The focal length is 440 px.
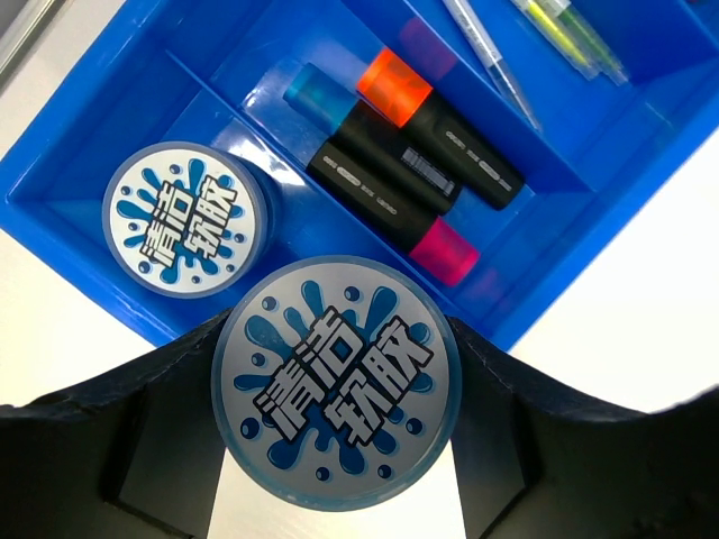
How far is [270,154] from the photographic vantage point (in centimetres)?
24.4

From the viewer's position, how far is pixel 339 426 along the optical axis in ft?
0.346

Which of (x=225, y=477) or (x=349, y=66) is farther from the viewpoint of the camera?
(x=225, y=477)

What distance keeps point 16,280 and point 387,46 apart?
0.247m

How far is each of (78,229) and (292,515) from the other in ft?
0.717

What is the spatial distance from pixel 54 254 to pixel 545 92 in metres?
0.255

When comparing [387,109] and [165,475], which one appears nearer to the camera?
[165,475]

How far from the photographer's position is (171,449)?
91mm

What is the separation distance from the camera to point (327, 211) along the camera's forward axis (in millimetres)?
253

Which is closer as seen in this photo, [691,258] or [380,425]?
[380,425]

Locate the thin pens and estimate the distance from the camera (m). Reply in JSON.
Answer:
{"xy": [494, 62], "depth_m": 0.236}

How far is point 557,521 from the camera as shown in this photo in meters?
0.065

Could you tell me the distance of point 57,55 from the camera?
23.2 centimetres

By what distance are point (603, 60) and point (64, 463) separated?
290 millimetres

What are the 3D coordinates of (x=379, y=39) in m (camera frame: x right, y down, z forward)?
(0.011, -0.127, 0.237)

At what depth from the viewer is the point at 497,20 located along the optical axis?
239 millimetres

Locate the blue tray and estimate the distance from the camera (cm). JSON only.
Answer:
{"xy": [258, 45], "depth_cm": 23.4}

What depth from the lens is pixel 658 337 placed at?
0.282 metres

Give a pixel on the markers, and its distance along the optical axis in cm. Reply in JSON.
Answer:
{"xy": [404, 167], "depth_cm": 23.6}

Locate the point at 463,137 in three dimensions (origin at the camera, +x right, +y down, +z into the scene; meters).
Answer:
(0.055, -0.073, 0.235)

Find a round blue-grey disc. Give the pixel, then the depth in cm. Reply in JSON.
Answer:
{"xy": [337, 382], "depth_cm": 10.8}
